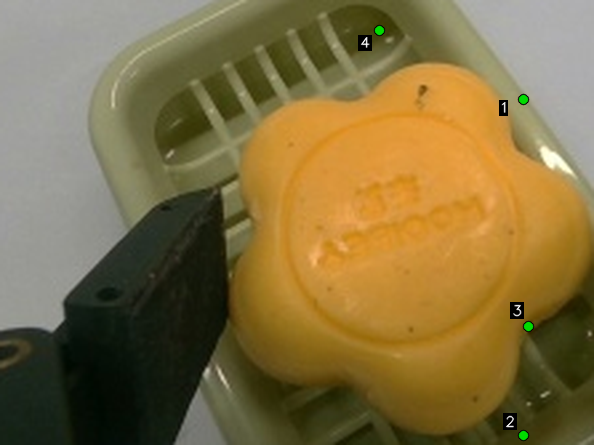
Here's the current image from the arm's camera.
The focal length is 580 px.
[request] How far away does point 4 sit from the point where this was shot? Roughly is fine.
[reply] 14 cm from the camera.
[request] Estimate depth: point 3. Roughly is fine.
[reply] The depth is 9 cm.
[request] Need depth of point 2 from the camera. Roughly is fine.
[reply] It's 11 cm away.
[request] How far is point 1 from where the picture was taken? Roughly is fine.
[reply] I'd estimate 12 cm.
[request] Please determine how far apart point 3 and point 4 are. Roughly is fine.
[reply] Straight line: 8 cm.
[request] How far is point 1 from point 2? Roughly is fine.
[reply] The distance is about 7 cm.
